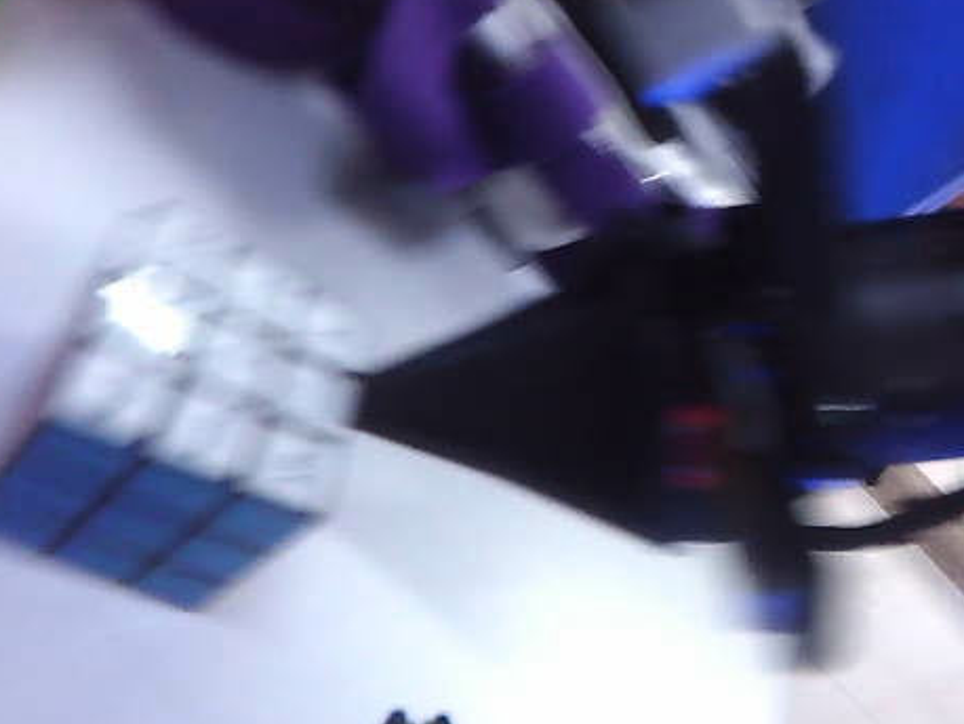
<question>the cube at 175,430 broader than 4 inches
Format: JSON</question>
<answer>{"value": false}</answer>
